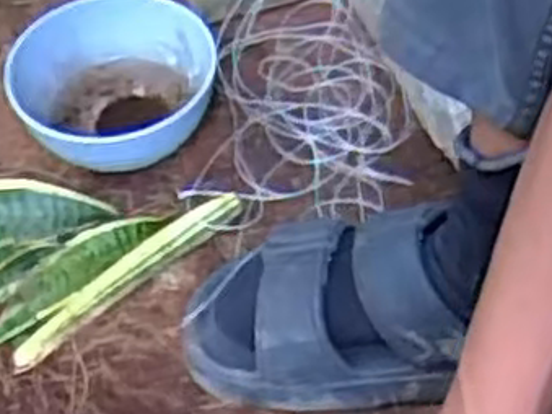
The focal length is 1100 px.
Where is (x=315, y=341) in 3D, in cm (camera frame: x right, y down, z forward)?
(2.3, 7.8, 65.3)

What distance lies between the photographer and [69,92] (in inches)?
33.12

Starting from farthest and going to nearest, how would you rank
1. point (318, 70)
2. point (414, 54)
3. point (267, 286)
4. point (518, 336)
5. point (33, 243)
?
point (318, 70) > point (33, 243) > point (267, 286) > point (414, 54) > point (518, 336)

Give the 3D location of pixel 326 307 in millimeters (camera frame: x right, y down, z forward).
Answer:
(30, 59, 655)

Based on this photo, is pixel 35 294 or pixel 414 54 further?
pixel 35 294

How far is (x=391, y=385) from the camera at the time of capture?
26.48 inches

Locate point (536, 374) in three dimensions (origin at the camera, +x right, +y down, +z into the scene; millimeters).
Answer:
(112, 72, 479)

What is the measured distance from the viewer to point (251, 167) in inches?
32.08

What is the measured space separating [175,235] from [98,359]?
101 mm

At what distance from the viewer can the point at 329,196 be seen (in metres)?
0.79

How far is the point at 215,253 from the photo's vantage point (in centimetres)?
75.8

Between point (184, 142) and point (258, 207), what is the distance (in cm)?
7.0

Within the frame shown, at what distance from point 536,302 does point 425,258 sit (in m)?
0.16

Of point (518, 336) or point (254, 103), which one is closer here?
point (518, 336)

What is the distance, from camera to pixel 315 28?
0.90 metres

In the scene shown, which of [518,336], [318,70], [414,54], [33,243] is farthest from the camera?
[318,70]

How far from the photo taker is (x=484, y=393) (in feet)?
1.60

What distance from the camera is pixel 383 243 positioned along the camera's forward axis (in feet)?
2.15

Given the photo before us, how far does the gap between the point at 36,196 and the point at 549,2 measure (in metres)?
0.42

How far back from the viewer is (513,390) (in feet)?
1.59

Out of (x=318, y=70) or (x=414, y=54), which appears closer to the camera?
(x=414, y=54)

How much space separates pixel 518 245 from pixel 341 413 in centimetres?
24.9

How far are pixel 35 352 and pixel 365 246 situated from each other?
226 millimetres
